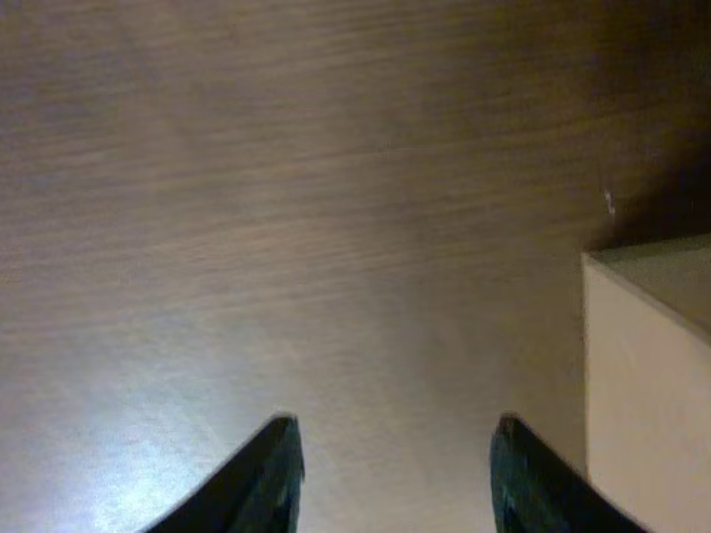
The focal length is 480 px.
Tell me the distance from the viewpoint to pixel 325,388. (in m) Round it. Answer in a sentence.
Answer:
In this image, the depth of pixel 325,388 is roughly 0.17 m.
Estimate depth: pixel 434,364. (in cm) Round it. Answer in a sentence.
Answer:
Pixel 434,364 lies at roughly 17 cm from the camera.
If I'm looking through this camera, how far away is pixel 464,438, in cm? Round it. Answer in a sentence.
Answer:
The camera is separated from pixel 464,438 by 18 cm.
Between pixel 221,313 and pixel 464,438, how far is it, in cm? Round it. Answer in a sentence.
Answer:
The distance from pixel 464,438 to pixel 221,313 is 10 cm.
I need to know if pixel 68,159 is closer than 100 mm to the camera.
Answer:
no
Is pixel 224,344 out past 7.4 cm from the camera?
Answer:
yes
